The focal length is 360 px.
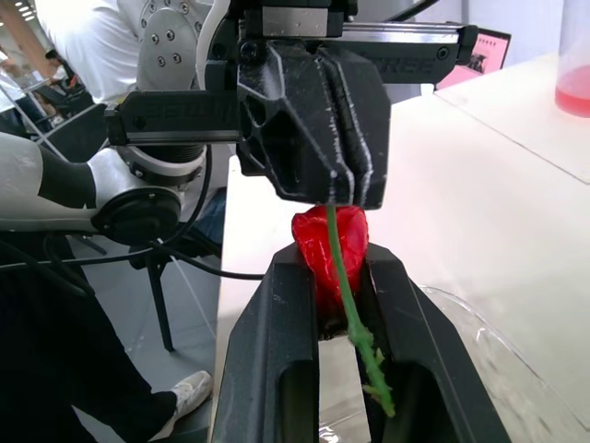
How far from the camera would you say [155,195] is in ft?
0.89

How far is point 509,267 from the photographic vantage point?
303mm

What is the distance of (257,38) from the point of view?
0.10m

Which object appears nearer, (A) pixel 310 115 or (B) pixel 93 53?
(A) pixel 310 115

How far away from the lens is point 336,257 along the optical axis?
0.07 m

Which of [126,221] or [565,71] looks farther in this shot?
[565,71]

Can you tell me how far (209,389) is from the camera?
1.12 meters

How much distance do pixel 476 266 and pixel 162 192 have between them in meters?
0.27

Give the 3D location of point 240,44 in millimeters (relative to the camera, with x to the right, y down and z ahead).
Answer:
(-16, -49, 99)

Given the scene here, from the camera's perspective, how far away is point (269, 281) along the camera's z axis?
71mm

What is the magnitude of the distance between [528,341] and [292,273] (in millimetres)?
250

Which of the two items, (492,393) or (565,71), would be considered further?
(565,71)

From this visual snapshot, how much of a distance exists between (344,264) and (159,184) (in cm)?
22.9

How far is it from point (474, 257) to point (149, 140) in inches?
11.60

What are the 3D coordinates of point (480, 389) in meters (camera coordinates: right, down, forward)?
(0.029, 0.027, 0.057)

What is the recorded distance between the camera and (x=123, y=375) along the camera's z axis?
881mm

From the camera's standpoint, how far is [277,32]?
101 mm
